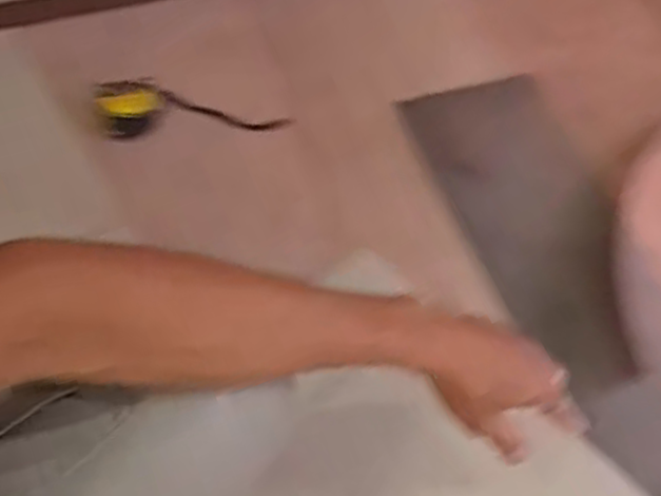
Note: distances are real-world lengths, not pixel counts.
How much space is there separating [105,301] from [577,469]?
1.679 feet

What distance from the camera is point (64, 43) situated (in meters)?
1.097

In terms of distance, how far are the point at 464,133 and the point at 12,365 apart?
77.7cm

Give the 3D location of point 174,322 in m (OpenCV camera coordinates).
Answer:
(-0.079, 0.037, 0.396)

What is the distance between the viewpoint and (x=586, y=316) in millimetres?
822

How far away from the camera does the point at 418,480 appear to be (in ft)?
2.390

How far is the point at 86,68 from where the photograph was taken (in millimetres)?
1132

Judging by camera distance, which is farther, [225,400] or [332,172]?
[332,172]

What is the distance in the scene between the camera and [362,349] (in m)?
0.474

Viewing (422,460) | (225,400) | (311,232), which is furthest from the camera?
(311,232)

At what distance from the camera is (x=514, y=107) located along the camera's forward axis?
1050mm

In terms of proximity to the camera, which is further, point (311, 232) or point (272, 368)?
point (311, 232)

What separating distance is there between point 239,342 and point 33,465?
0.436 ft

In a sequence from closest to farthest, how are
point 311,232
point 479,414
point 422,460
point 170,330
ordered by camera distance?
1. point 170,330
2. point 479,414
3. point 422,460
4. point 311,232

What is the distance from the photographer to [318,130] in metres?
0.996

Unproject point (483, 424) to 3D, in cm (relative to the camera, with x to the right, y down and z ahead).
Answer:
(9.8, 11.5, 54.7)

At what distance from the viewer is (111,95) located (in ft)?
3.185

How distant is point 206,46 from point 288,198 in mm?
319

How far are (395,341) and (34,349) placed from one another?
21.7 cm

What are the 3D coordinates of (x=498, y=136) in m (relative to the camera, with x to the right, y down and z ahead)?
(0.209, -0.142, 1.034)

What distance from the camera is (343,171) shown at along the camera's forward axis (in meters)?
0.987

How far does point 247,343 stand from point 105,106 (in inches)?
23.42

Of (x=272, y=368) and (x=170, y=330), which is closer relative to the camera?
(x=170, y=330)
